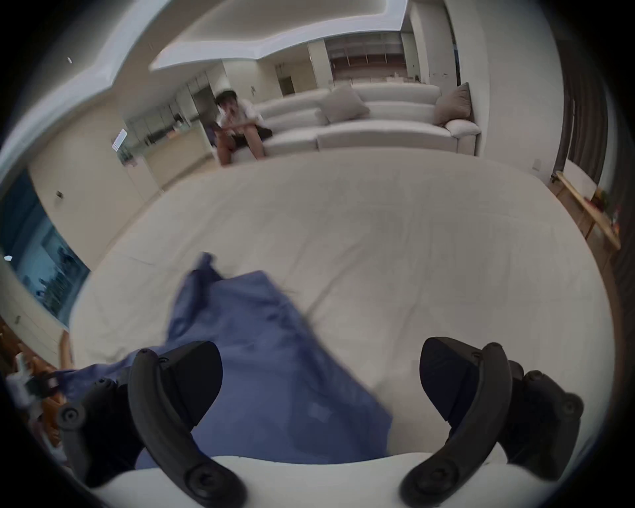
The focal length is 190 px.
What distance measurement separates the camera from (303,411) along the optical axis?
0.447 feet

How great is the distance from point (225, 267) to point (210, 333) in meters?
0.124

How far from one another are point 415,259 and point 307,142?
1.579 m

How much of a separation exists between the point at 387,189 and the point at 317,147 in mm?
1373

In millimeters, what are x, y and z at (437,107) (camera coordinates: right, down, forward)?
(1023, -1247, 1052)

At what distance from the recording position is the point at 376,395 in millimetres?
142

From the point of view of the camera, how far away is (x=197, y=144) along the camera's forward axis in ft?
10.576

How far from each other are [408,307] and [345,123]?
1.829 meters

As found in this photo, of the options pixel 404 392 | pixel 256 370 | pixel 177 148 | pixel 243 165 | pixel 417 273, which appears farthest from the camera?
pixel 177 148

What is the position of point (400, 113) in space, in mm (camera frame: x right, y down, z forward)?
(788, -1338, 1353)

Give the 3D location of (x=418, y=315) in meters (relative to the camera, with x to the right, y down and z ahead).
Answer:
(0.115, 0.070, 0.187)

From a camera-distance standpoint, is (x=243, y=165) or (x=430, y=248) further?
(x=243, y=165)

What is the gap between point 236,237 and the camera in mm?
354

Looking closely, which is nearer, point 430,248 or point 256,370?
point 256,370

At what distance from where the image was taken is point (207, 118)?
389.5 cm

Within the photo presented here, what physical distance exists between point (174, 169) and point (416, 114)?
4.193 metres

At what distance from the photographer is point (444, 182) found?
357 mm

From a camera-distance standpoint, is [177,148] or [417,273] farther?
[177,148]

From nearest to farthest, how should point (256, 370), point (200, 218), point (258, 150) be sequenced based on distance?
point (256, 370) → point (200, 218) → point (258, 150)

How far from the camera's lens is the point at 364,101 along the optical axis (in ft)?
4.740

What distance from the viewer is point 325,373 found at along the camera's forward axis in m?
0.160

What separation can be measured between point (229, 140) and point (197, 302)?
2051mm

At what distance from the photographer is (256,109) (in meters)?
1.839
